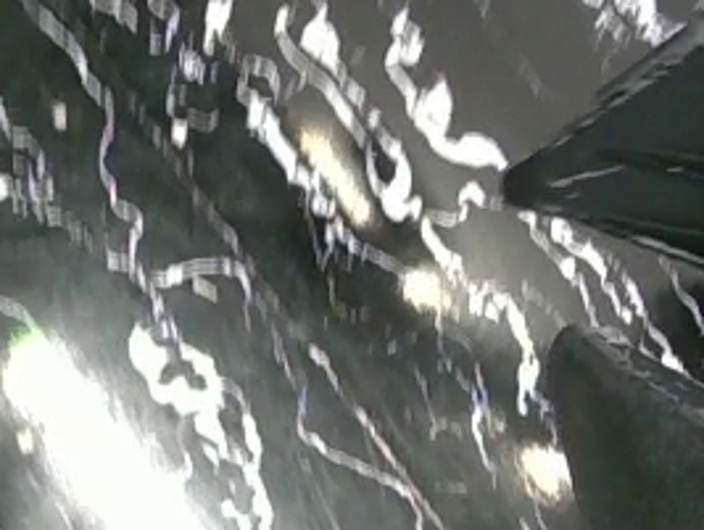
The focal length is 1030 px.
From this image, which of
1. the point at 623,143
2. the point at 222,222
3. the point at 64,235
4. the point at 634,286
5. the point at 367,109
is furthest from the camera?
the point at 634,286

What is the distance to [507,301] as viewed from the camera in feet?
1.547

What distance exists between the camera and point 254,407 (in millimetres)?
414

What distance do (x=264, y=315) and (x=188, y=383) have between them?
43 millimetres

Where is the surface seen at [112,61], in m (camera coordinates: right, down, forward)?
(-0.098, -0.083, 0.410)

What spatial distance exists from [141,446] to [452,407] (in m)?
0.137

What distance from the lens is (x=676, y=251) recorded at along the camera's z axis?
283 millimetres

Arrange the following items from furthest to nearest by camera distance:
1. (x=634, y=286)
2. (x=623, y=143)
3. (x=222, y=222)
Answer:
(x=634, y=286) → (x=222, y=222) → (x=623, y=143)

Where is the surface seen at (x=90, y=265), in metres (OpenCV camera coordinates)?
(-0.102, 0.000, 0.394)

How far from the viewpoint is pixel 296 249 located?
432 millimetres

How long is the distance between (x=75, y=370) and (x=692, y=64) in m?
0.244

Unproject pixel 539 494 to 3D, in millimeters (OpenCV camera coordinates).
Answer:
(81, 100, 463)

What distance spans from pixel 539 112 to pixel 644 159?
21.7 centimetres

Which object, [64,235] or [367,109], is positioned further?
[367,109]

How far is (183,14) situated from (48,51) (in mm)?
60

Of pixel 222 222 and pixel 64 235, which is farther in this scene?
pixel 222 222

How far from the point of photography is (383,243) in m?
0.450

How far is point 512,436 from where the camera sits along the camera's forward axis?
46.2 centimetres

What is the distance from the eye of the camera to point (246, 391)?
414 mm

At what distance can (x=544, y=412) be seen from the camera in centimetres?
47.1

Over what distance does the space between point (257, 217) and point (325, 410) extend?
3.32 inches

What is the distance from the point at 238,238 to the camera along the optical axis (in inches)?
16.61
